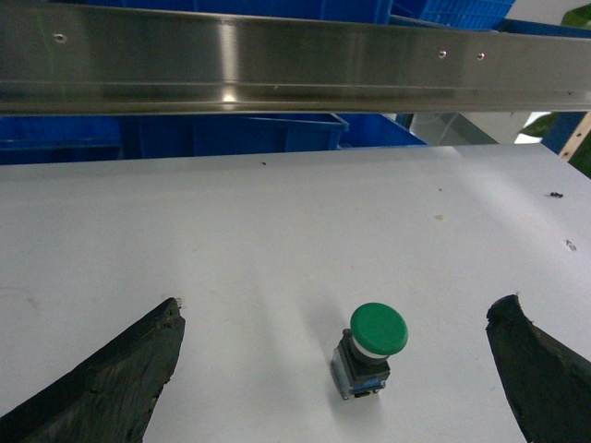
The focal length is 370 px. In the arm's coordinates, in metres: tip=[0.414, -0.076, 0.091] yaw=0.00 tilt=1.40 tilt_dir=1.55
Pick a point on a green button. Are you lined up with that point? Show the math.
Green button: at (371, 348)
Spot straight below the gripper: below the image
Offset right in the image ~ 0.044 m
Offset up in the image ~ 0.061 m
Image right, in the arm's axes = (cos(yaw), sin(yaw)) = (cos(0.00), sin(0.00)) = (1.000, 0.000)
Image up, in the arm's axes = (-sin(yaw), cos(yaw)) = (0.000, 1.000)
Move = offset right * image right + offset up * image up = 0.044 * (1.000, 0.000) + 0.061 * (0.000, 1.000) = (0.044, 0.061) m
Goal = tip + move = (0.414, -0.076) + (0.044, 0.061) = (0.458, -0.015) m
Distance to move = sqrt(0.044**2 + 0.061**2) = 0.075 m
Lined up (within 0.02 m)? 0.075 >= 0.02, so no
